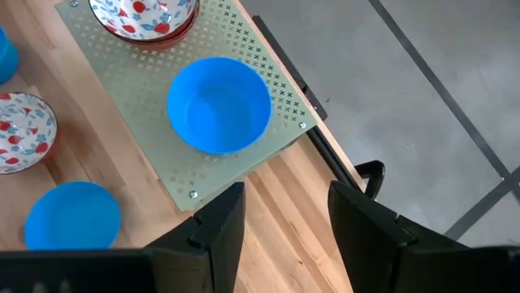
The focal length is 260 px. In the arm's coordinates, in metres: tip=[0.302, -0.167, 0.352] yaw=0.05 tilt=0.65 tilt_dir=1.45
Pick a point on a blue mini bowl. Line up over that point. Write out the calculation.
Blue mini bowl: pixel (217, 103)
Where the gripper would land: (243, 214)
Gap right in the picture ~ -0.045 m
Gap up in the picture ~ 0.137 m
Picture right, in the arm's axes = (cos(yaw), sin(yaw)) = (cos(0.05), sin(0.05)) = (0.999, 0.050)
Picture up, in the arm's axes = (-sin(yaw), cos(yaw)) = (-0.050, 0.999)
Move = gap right * picture right + gap up * picture up = -0.045 * (0.999, 0.050) + 0.137 * (-0.050, 0.999) = (-0.052, 0.135) m
Target = tip + move = (0.302, -0.167) + (-0.052, 0.135) = (0.250, -0.032) m
Length of the move = sqrt((-0.052)**2 + 0.135**2) = 0.145 m
Lined up before the move (within 0.02 m)? 0.145 >= 0.02, so no
